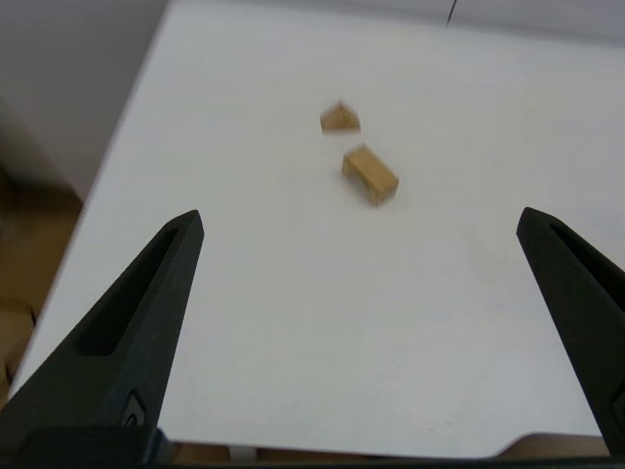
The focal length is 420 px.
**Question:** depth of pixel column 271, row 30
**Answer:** 0.586m

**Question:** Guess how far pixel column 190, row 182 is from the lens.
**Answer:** 0.457m

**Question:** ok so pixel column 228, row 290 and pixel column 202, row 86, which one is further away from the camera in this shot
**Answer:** pixel column 202, row 86

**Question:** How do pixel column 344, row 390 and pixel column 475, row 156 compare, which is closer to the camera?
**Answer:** pixel column 344, row 390

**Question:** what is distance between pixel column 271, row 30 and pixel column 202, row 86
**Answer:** 0.140m

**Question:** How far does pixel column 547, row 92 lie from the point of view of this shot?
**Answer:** 0.569m

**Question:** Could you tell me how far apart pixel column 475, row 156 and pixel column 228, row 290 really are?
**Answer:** 0.332m

